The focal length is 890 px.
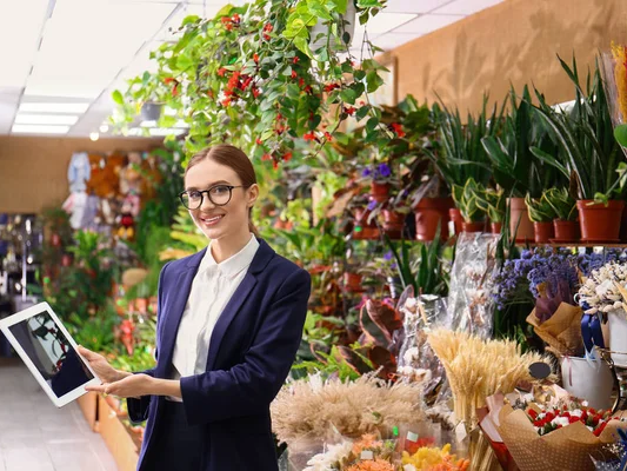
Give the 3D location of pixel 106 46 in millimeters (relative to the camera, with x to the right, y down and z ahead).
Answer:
(-1303, -1189, 5584)

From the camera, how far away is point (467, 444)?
2628mm

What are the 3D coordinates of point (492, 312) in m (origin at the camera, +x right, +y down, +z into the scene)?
(0.67, 0.29, 3.32)

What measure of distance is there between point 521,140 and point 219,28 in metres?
1.35

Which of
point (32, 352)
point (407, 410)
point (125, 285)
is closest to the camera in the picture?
point (32, 352)

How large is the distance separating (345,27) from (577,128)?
946 mm

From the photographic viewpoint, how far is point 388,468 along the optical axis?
8.06ft

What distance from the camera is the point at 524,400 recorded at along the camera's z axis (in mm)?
2557

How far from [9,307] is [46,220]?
6.35 ft

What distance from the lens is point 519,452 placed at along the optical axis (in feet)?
7.28

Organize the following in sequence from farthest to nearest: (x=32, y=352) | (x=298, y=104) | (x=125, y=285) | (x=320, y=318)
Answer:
(x=125, y=285)
(x=320, y=318)
(x=298, y=104)
(x=32, y=352)

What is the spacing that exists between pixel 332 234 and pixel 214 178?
359 centimetres

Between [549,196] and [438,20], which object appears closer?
[549,196]

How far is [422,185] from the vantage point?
14.6ft

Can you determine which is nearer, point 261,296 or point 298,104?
point 261,296

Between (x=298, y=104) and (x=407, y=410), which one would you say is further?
(x=298, y=104)

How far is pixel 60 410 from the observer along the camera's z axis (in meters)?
8.78

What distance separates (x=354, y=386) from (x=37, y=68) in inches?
170

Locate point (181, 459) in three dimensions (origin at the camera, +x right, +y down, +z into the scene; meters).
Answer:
(-0.32, 0.54, 2.13)

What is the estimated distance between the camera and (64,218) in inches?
452

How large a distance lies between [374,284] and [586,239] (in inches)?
72.3

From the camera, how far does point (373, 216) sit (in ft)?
15.5

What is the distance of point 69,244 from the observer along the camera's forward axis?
11.4 meters
